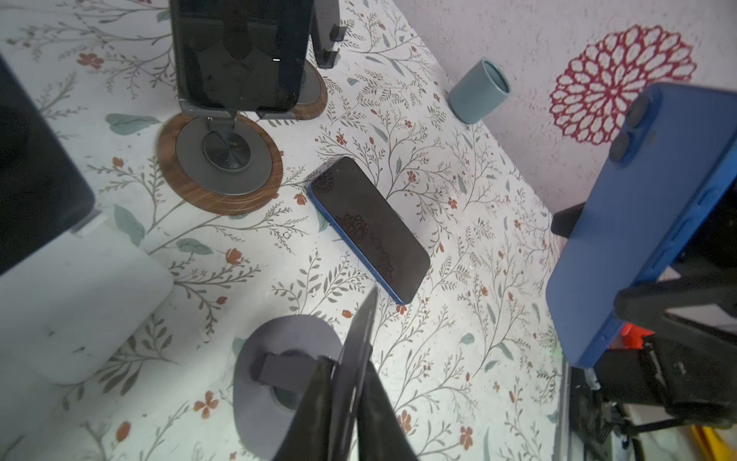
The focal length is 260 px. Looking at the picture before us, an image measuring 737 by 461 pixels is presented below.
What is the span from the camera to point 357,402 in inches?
2.75

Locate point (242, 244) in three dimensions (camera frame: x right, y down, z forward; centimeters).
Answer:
(-8.0, 1.2, 19.9)

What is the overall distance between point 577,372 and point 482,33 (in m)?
0.568

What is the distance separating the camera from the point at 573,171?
0.527 meters

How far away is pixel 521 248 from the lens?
0.418 meters

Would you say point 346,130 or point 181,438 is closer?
point 181,438

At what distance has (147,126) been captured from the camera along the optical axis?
0.196 m

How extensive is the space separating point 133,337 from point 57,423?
4.2cm

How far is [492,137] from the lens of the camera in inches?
20.54

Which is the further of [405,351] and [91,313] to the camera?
[405,351]

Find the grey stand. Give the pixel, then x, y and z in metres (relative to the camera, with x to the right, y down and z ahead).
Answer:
[275, 359], at (-0.047, 0.081, 0.169)

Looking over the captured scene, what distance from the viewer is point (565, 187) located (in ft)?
1.797

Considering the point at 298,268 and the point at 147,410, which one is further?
the point at 298,268

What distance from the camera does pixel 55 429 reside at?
0.407 feet

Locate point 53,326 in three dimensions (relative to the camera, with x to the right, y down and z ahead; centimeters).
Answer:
(-15.0, 4.7, 13.1)

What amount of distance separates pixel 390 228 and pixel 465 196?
7.22 inches

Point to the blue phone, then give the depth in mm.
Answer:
(638, 223), 125 mm

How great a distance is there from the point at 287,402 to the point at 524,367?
301 millimetres

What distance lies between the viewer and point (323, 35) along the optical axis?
234 millimetres
